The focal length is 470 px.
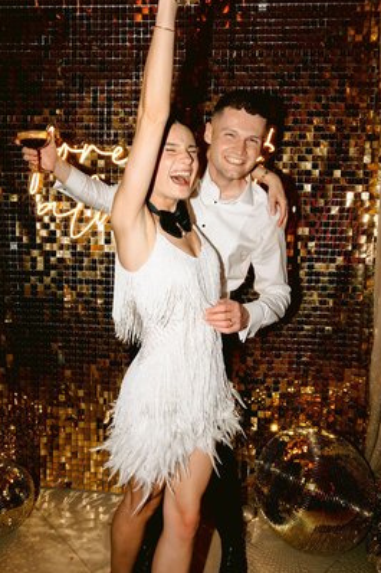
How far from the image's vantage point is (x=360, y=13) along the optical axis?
2660 mm

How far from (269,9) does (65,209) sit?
1.67 meters

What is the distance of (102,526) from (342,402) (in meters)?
1.66

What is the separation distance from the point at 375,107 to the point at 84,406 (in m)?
2.59

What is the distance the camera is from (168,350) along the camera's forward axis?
5.56ft

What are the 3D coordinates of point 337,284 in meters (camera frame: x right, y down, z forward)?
(0.90, -0.02, 2.91)

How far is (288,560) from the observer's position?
2596 mm

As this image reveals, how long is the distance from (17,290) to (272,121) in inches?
75.0

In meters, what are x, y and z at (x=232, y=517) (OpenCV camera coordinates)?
(0.21, 1.19, 2.43)

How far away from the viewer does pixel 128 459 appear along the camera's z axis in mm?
1734

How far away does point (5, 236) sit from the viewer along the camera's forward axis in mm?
2943

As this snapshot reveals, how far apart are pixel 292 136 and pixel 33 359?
7.09 feet

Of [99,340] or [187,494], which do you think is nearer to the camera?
[187,494]

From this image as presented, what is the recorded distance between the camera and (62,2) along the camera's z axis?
106 inches

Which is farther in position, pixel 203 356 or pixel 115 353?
pixel 115 353

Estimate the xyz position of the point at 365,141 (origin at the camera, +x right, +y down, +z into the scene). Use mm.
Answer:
(1026, -849, 2763)

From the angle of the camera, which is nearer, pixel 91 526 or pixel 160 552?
pixel 160 552

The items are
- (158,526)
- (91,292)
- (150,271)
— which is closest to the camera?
(150,271)

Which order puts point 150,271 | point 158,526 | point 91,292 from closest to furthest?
1. point 150,271
2. point 158,526
3. point 91,292

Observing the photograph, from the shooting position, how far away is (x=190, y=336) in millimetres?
1703

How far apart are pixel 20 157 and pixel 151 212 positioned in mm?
1615

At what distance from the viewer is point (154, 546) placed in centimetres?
239

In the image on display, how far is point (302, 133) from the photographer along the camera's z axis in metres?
2.78
